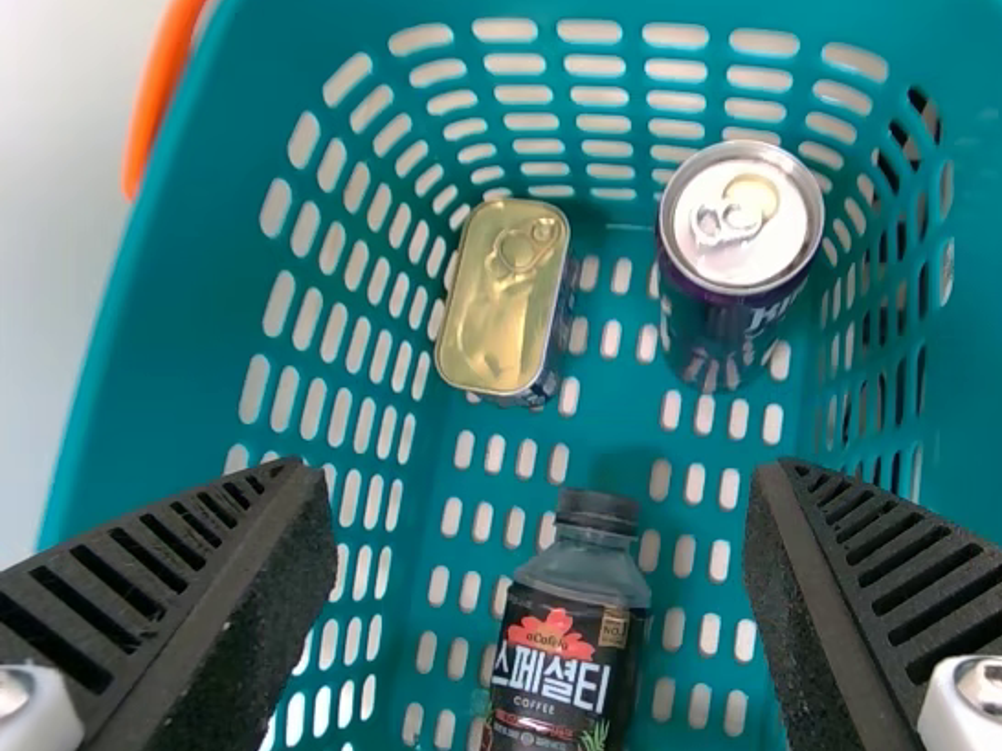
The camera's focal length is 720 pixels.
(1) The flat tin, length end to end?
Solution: 105 mm
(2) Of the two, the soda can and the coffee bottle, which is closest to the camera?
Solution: the soda can
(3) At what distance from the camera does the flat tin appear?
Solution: 360 mm
